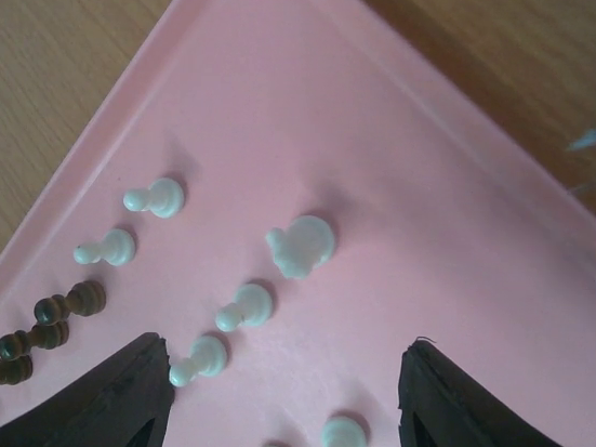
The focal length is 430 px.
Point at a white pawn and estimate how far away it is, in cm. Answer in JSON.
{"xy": [116, 248], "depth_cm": 17.5}
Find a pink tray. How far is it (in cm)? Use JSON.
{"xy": [269, 92], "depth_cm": 15.0}
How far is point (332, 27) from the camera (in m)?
0.14
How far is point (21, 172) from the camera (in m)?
0.21
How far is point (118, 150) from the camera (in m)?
0.18
